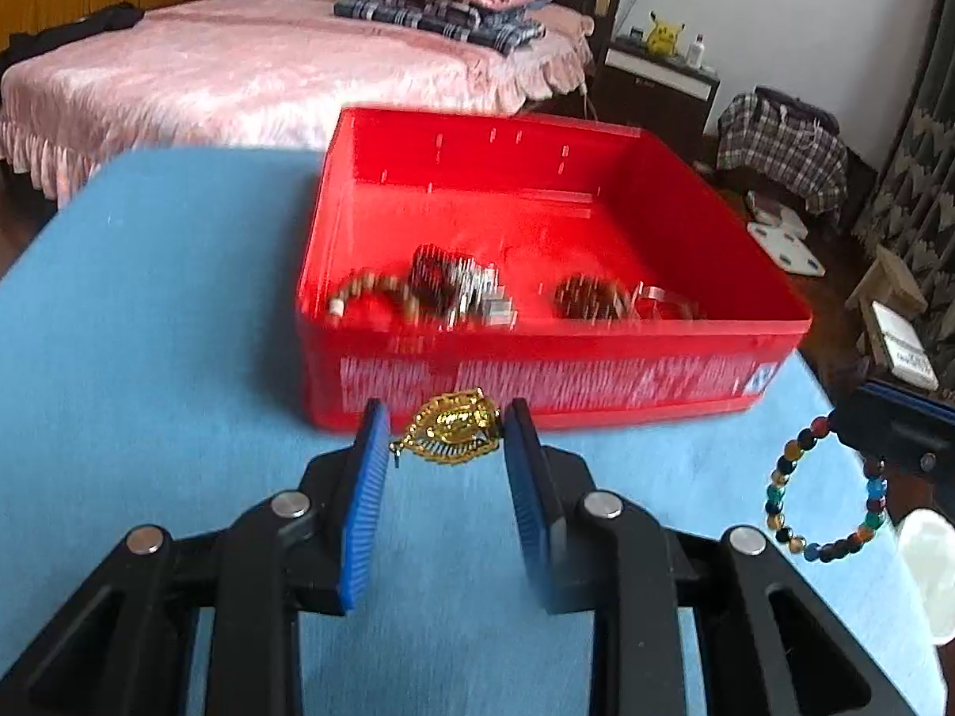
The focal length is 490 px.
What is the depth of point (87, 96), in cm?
69.3
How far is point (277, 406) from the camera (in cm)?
20.5
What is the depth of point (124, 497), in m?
0.155
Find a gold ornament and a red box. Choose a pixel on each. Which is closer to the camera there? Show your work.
Gold ornament: pixel (450, 429), depth ≈ 12.0 cm
Red box: pixel (523, 380), depth ≈ 18.5 cm
Compare the depths: 12.0 < 18.5
Closer: gold ornament
